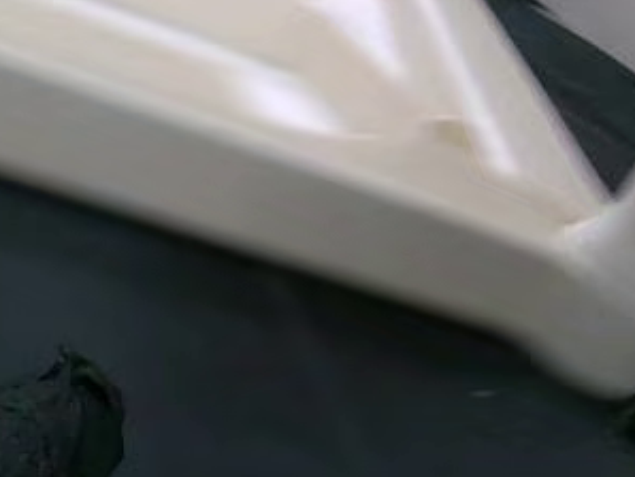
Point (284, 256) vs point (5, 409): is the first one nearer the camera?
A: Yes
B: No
B: No
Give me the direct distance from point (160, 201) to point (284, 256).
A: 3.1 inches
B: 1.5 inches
B: 1.5 inches
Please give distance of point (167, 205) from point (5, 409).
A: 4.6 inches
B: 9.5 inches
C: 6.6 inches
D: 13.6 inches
C: 6.6 inches
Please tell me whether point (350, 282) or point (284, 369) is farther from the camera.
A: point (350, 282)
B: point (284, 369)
A: point (350, 282)
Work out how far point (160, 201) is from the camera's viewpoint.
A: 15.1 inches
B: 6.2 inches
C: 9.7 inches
C: 9.7 inches
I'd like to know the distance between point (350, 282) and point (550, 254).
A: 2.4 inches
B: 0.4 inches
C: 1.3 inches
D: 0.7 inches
A: 2.4 inches
